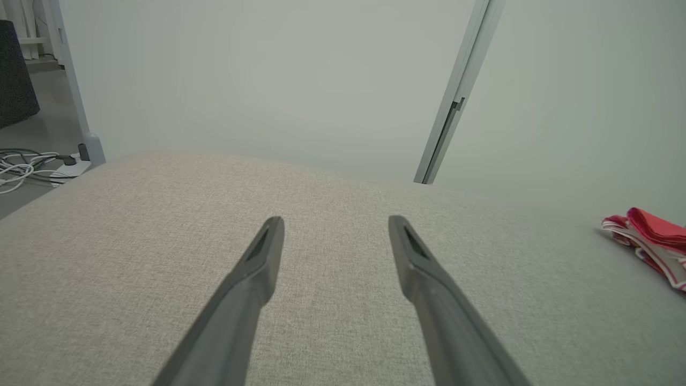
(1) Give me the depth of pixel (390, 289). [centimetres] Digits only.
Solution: 24.6
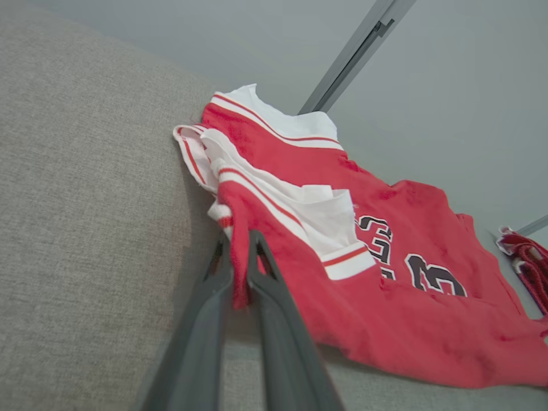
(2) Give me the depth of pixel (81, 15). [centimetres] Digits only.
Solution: 48.4
